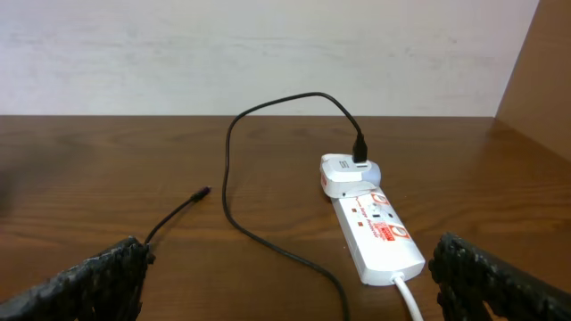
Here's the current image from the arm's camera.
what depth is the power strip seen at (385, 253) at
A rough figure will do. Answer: The depth is 27 centimetres.
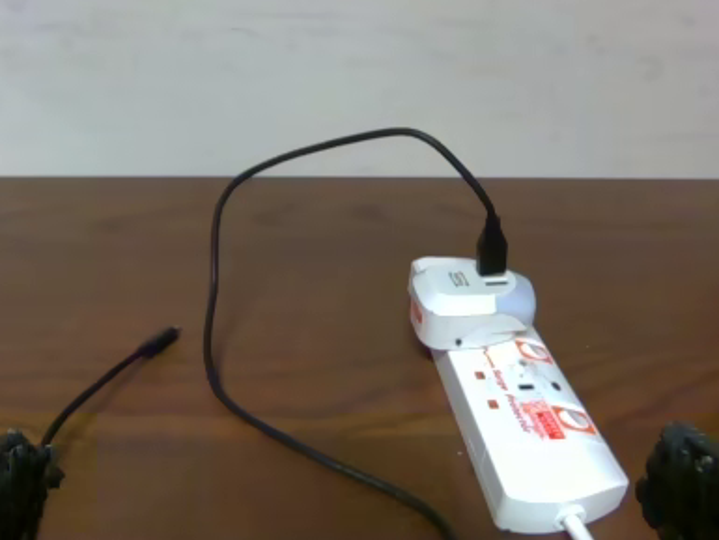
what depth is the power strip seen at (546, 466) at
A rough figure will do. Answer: The depth is 27 centimetres.
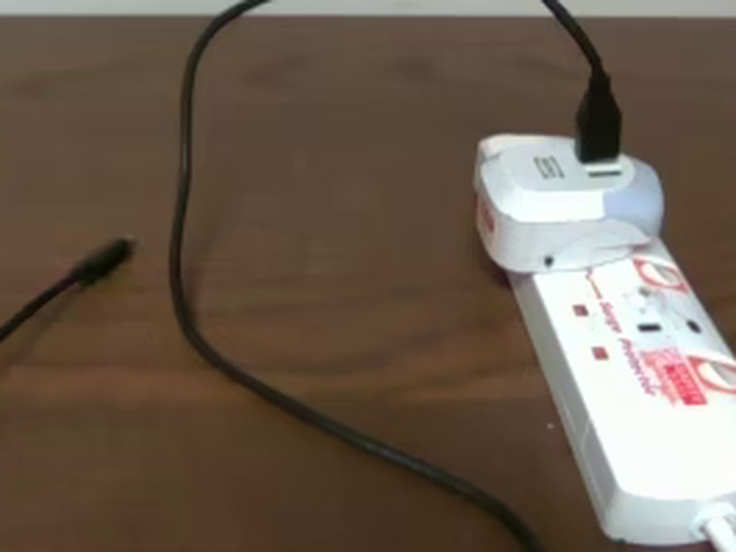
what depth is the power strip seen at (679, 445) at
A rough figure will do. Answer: The depth is 27 centimetres.
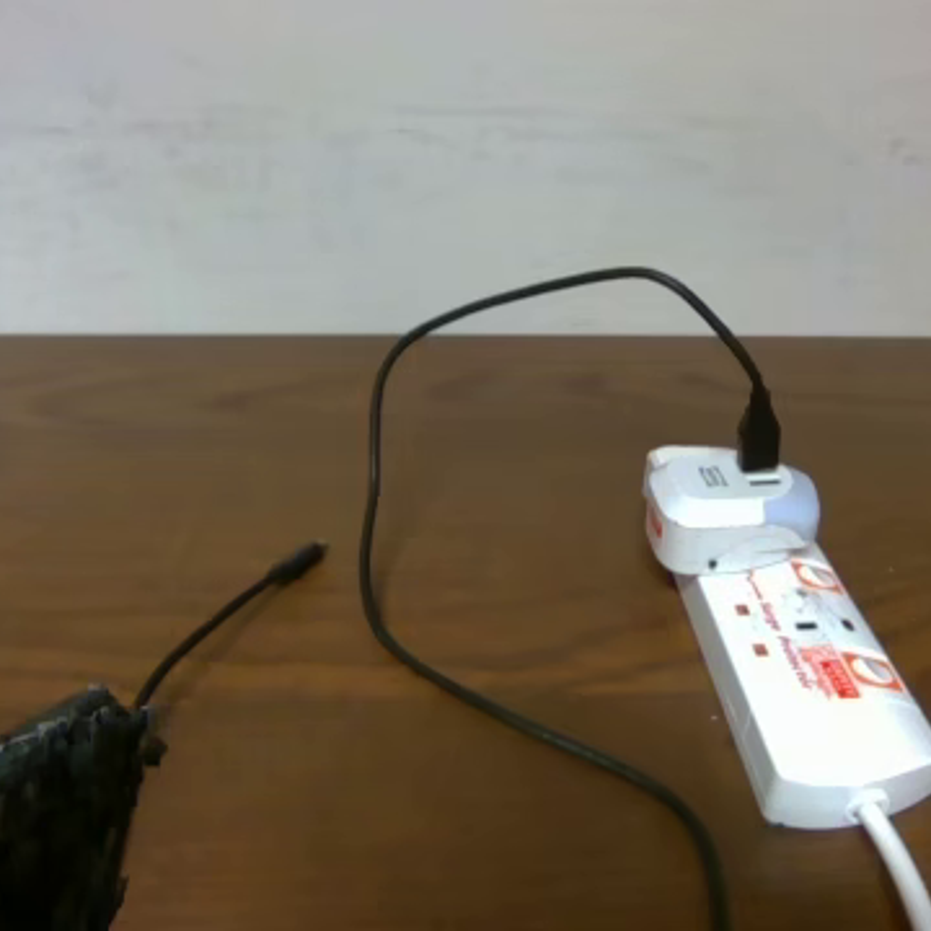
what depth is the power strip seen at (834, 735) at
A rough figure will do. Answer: The depth is 27 centimetres.
